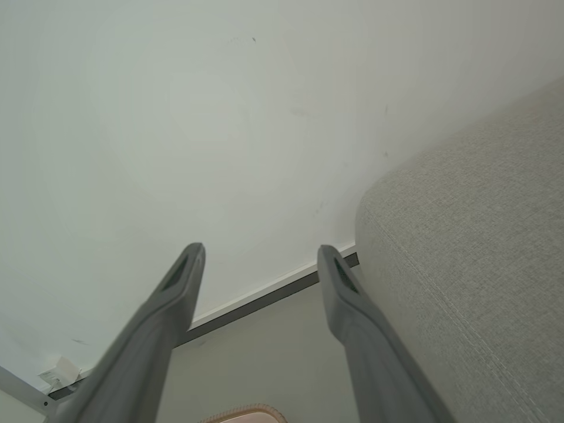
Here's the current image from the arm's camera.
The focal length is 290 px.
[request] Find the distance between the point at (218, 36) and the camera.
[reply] ~0.544 m
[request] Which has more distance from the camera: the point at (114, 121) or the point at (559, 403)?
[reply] the point at (114, 121)
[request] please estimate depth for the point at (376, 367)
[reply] ~0.064 m
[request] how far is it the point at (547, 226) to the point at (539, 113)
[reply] ~0.181 m
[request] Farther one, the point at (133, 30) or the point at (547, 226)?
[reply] the point at (133, 30)
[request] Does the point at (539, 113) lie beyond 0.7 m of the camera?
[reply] no
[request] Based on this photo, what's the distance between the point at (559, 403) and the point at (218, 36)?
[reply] ~0.648 m
